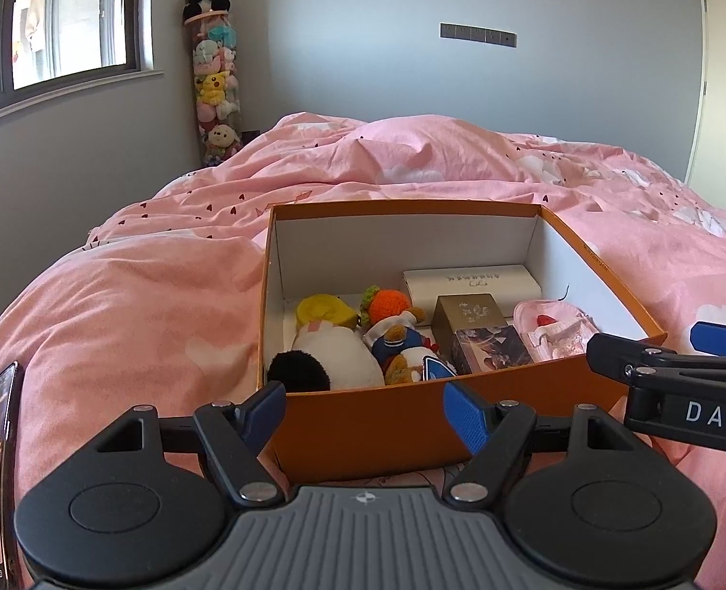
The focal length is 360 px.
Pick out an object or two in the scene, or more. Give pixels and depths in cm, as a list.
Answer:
- card pack [491, 349]: 26.8 cm
- pink pouch [556, 329]: 28.2 cm
- pink duvet [124, 317]: 19.9 cm
- long white case [469, 286]: 37.5 cm
- gold box [469, 313]: 32.0 cm
- orange knitted toy [388, 305]: 32.5 cm

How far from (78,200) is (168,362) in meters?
1.377

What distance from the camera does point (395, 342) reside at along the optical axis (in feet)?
0.872

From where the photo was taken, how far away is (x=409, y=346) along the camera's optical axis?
0.899 ft

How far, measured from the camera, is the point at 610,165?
99.3 cm

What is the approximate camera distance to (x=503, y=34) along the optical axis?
149.2 cm

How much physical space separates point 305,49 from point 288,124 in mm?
1093

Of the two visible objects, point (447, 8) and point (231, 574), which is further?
point (447, 8)

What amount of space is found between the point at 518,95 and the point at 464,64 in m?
0.357

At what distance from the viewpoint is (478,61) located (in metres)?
1.616

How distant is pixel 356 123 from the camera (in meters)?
1.156

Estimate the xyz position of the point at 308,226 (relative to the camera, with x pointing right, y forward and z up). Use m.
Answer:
(-0.052, 0.336, 0.065)

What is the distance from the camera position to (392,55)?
167.1 centimetres

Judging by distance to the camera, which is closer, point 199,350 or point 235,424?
point 235,424

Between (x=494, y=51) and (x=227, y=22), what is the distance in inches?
59.68

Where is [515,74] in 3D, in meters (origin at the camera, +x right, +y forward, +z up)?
(0.856, 1.613, 1.250)

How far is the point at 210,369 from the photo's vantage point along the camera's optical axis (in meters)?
0.233

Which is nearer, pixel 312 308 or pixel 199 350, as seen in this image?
pixel 199 350
